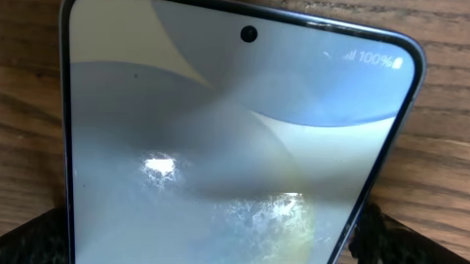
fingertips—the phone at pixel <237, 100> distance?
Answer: About 1.7 inches.
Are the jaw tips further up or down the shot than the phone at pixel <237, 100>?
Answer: Down.
